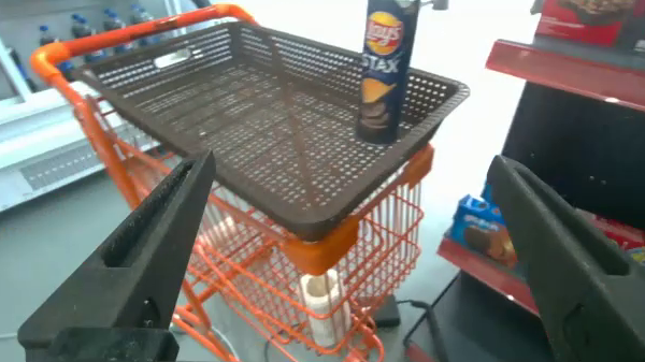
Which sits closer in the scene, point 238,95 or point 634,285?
point 634,285

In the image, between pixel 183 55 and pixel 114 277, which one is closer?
pixel 114 277

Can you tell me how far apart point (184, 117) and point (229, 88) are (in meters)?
0.102

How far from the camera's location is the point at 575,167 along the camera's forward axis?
0.644 meters

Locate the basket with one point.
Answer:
(247, 116)

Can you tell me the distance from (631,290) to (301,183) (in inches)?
15.81

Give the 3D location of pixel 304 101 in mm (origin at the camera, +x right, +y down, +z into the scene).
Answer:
(-30, -134, 599)

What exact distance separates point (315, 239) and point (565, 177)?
569mm

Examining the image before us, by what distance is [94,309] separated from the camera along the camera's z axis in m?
0.067

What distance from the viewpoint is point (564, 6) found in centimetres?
46.7

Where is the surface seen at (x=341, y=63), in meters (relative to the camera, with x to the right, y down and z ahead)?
(0.031, -0.192, 0.580)

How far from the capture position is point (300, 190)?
0.451 m

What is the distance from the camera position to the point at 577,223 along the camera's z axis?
90 mm

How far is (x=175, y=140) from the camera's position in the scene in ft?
1.363

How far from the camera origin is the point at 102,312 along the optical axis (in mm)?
67

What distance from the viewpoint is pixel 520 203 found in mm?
106

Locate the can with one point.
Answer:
[389, 64]

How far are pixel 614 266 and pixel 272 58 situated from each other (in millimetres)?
647

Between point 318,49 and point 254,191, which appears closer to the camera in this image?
point 254,191
